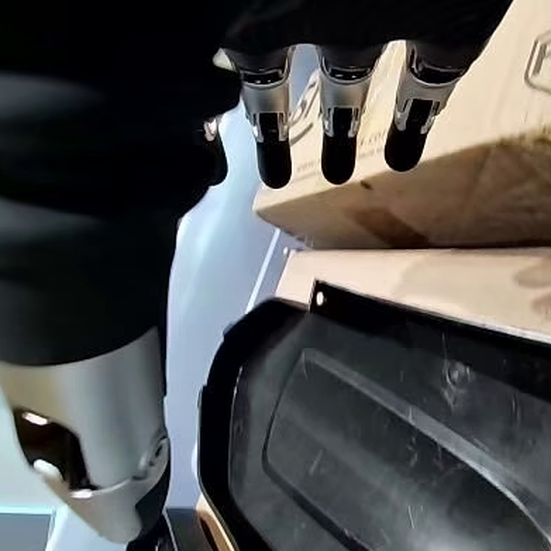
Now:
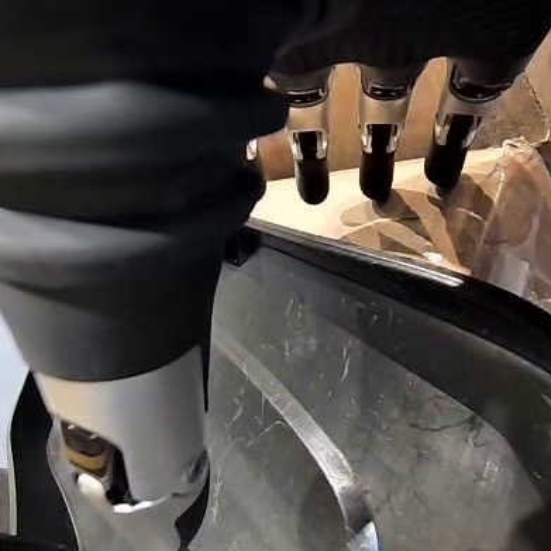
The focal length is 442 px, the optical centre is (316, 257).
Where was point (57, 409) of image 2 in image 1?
on the gripper
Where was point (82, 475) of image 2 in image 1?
on the gripper
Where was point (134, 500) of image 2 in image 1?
on the gripper
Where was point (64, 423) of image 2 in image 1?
on the gripper
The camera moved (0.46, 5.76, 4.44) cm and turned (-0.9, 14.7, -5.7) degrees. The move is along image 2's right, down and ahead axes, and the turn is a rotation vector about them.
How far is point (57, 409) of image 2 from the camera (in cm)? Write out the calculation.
Same point in image 1: it moves with the camera, so can't triangulate
Depth by eye ≈ 7.2 cm
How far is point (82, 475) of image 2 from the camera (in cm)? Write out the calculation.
Same point in image 1: it moves with the camera, so can't triangulate
Depth by eye ≈ 8.1 cm
